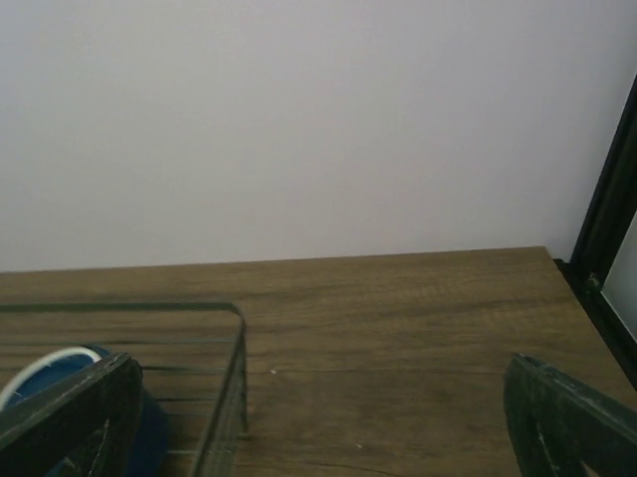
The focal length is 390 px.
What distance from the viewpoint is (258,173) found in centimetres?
42.5

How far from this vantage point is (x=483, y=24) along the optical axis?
0.32 metres

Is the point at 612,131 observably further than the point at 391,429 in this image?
Yes

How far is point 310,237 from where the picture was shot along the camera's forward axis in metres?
0.47

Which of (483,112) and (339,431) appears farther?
(483,112)

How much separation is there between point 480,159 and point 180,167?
12.57 inches

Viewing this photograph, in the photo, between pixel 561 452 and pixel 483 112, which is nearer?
pixel 561 452

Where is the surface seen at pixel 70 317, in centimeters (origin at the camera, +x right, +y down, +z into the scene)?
(-29.5, 9.5, 46.0)

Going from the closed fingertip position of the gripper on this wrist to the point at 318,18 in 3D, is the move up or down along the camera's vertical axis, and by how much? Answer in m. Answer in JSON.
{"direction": "up", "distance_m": 0.222}

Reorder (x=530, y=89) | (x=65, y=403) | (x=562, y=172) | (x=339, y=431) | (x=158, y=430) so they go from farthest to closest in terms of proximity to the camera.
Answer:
(x=562, y=172) > (x=530, y=89) > (x=339, y=431) > (x=158, y=430) > (x=65, y=403)

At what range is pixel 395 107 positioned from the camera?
37.0 cm

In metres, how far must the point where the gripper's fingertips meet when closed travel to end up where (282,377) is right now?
0.28

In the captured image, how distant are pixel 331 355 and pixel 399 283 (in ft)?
0.39

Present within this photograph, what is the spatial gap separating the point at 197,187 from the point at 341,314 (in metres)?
0.22

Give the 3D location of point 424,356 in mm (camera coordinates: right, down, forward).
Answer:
(100, 109, 357)

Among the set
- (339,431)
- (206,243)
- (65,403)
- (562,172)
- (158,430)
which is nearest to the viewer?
(65,403)

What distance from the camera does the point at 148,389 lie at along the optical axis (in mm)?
366

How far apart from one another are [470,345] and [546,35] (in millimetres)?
278

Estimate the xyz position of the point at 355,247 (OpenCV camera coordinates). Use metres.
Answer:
(0.048, 0.012, 0.478)

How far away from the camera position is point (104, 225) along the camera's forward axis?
1.600ft

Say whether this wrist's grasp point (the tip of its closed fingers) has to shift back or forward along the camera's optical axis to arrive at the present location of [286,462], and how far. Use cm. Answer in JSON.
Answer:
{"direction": "forward", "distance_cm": 20.1}

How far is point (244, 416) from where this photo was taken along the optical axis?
12.38 inches

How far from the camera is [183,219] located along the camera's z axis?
472 millimetres

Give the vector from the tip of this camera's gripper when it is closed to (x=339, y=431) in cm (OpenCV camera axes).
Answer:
(1.7, 12.1, 21.5)

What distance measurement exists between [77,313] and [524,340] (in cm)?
49.3

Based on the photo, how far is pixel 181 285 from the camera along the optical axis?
482 mm

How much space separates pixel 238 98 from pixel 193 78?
0.149ft
